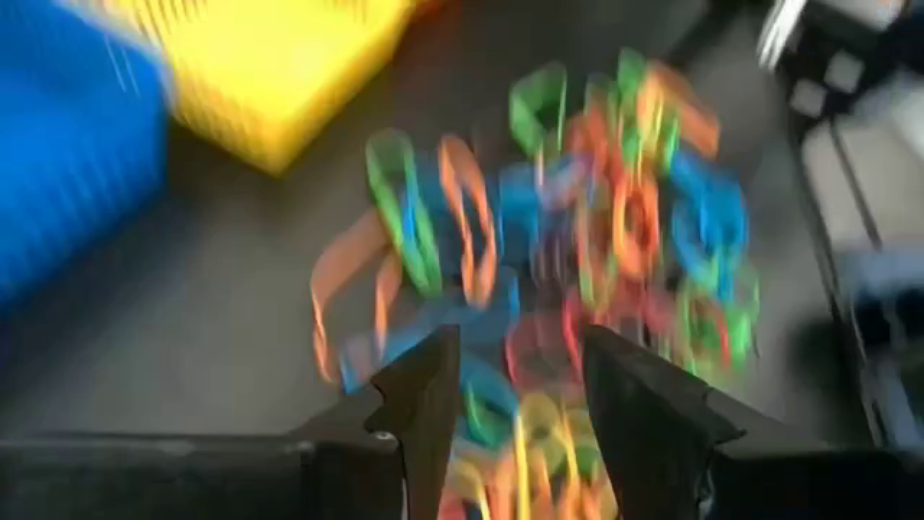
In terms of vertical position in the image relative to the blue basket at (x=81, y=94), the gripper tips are further down.
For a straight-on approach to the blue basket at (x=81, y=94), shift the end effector 169 millimetres to the left and 56 millimetres up.
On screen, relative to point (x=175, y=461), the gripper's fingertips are higher.
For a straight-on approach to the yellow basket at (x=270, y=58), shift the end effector 116 millimetres to the left and 75 millimetres up.
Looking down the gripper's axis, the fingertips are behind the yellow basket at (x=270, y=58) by 177 millimetres.
